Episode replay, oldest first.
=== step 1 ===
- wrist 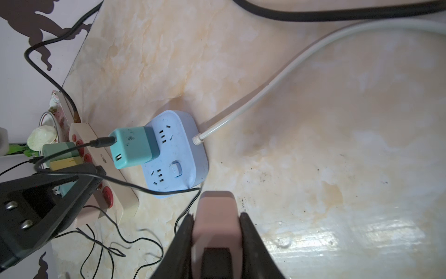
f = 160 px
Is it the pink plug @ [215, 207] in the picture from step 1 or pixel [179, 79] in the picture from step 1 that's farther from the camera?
pixel [179, 79] in the picture from step 1

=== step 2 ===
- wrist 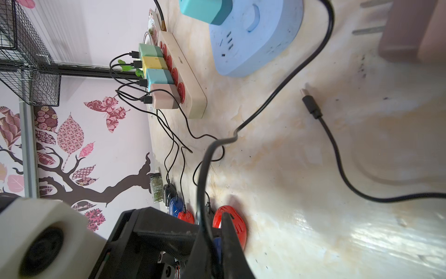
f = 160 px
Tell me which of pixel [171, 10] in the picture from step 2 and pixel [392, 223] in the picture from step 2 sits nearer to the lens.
pixel [392, 223] in the picture from step 2

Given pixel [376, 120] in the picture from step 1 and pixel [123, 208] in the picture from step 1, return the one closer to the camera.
pixel [376, 120] in the picture from step 1

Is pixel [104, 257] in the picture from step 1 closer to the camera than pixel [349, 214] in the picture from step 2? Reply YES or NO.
NO

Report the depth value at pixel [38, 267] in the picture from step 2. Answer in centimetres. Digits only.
7.0

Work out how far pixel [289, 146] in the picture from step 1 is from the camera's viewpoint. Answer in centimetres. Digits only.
15.7

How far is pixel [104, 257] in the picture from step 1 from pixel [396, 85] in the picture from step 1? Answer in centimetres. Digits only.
56.6

